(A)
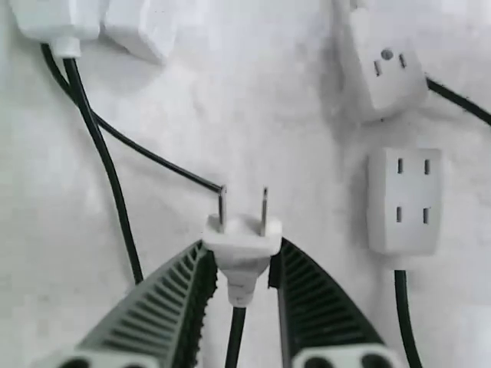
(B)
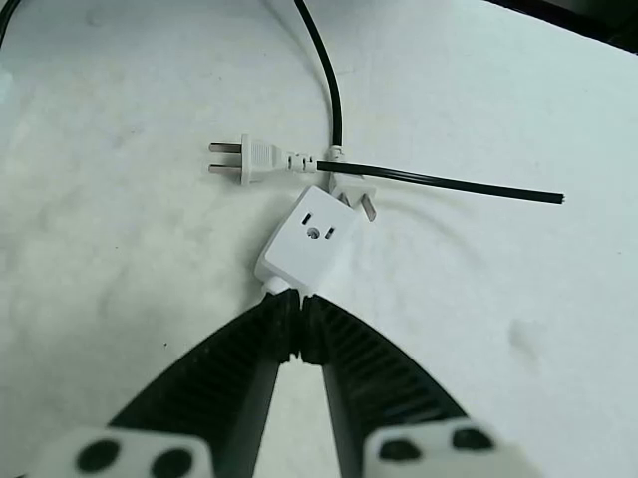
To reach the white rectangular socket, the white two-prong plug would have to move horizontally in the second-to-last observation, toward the right.
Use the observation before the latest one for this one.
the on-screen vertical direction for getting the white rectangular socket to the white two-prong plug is down
